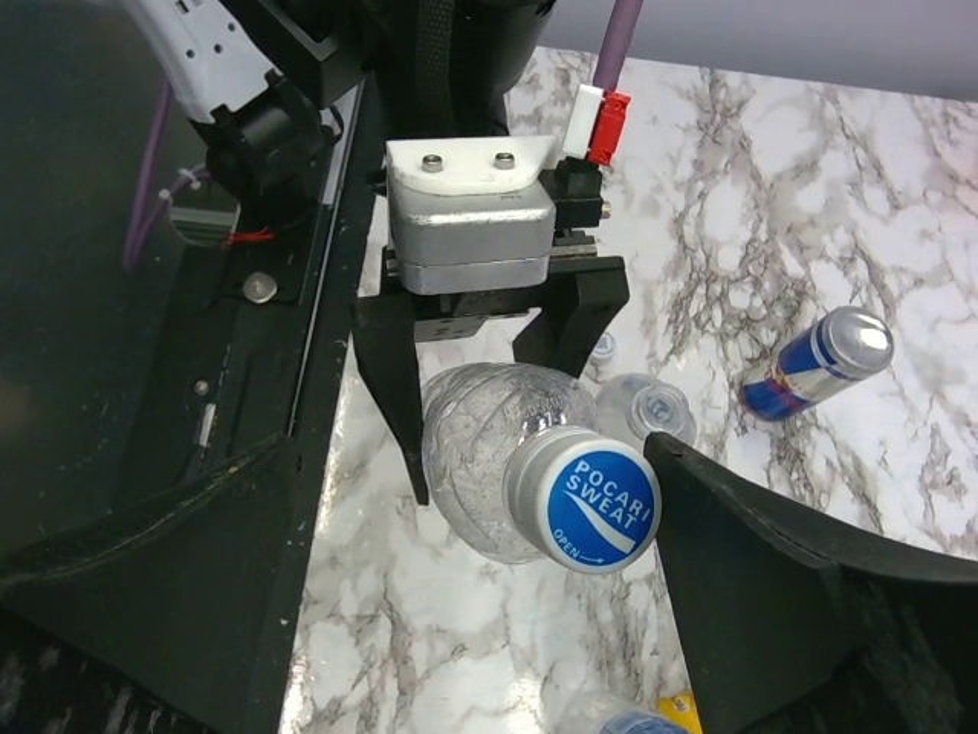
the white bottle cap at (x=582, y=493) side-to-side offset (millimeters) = 25 to the right
